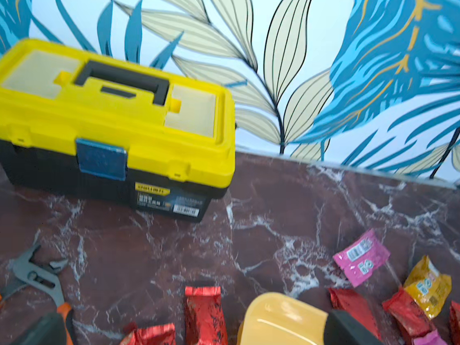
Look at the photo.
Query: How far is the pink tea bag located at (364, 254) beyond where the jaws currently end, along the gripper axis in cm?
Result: ~27 cm
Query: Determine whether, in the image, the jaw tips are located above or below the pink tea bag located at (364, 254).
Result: below
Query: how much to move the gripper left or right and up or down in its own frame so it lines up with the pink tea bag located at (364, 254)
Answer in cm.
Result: right: 28 cm, down: 23 cm
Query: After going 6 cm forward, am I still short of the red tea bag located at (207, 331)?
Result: yep
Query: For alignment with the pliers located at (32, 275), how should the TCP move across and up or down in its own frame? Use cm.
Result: left: 20 cm, down: 17 cm
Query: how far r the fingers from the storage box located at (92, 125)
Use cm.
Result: ~27 cm
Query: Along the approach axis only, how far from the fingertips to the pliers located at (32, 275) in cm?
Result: ~18 cm
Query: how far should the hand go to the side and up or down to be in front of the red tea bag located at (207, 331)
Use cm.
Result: right: 2 cm, down: 23 cm
